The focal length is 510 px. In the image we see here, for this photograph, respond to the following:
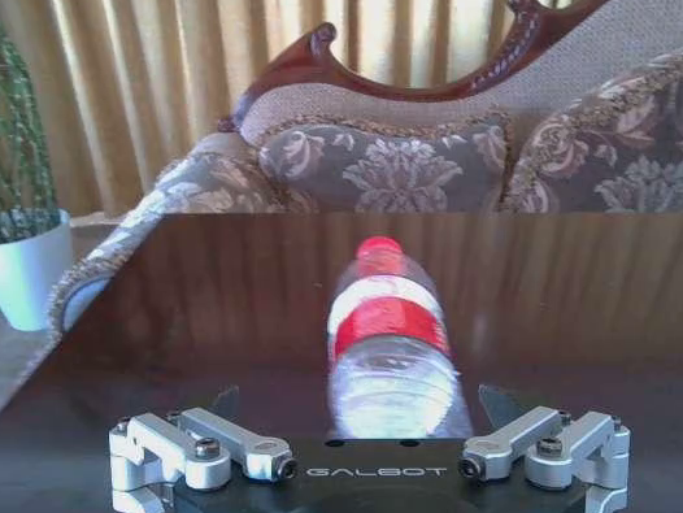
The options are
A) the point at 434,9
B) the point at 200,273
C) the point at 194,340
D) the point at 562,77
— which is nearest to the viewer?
the point at 194,340

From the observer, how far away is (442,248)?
1.413 feet

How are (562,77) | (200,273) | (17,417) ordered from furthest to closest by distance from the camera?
(562,77) > (200,273) > (17,417)

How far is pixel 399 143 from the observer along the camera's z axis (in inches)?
55.54

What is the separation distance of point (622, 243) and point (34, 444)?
0.447 m

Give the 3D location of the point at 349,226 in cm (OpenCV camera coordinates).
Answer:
(0.8, -2.7, 47.3)

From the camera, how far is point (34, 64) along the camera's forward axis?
2.067 m

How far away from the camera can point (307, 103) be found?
4.948 ft

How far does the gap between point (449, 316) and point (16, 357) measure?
170.8cm

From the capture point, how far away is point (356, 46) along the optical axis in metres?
2.039

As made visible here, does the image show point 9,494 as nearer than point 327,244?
Yes

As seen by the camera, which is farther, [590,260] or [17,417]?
[590,260]

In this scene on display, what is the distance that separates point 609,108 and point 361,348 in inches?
54.10

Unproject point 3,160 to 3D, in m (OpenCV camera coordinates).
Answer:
(-1.092, -0.310, 1.638)

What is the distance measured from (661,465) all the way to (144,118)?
2272 millimetres

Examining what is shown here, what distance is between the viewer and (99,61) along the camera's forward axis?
2.073m

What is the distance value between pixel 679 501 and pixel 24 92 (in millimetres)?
1824

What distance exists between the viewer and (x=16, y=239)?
1643mm

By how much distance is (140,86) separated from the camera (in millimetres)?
2114

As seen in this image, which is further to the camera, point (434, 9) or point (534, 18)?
point (434, 9)

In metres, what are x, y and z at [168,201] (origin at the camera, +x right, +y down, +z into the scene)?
(-0.386, -0.121, 1.139)

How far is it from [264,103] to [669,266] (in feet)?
4.422

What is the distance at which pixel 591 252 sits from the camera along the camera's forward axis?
0.422 metres
